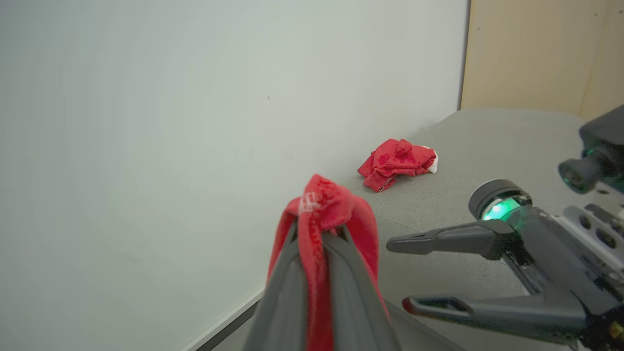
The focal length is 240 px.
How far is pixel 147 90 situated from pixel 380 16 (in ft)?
2.661

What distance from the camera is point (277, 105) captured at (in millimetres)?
637

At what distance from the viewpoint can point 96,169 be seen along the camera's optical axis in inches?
16.12

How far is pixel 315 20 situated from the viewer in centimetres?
65.6

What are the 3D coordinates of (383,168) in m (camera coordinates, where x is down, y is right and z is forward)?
(-0.041, 0.177, 0.586)

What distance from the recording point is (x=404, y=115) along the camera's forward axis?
43.88 inches

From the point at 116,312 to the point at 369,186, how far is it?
63.7 centimetres

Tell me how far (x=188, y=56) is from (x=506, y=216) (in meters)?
0.568

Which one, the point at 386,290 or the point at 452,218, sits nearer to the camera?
the point at 452,218

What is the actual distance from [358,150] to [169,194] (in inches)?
26.27

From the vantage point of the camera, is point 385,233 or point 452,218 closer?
point 452,218

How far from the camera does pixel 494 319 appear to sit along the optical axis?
10.6 cm

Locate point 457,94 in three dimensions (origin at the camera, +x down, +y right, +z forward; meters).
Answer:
(-0.597, 0.949, 1.529)

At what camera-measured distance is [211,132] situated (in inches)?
21.07

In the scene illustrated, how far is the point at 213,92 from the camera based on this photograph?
1.702 feet

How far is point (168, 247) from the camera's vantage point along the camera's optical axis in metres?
0.528

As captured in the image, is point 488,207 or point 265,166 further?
point 265,166

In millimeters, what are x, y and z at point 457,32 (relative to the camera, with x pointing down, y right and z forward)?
(-880, 833, 1324)

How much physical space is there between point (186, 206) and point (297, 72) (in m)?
0.454

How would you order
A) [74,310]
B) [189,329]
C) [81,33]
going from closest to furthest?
[81,33] < [74,310] < [189,329]

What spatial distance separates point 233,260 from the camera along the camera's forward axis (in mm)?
653

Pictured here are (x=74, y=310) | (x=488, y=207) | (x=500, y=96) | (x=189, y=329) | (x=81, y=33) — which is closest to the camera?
(x=488, y=207)

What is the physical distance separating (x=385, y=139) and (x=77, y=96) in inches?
38.65
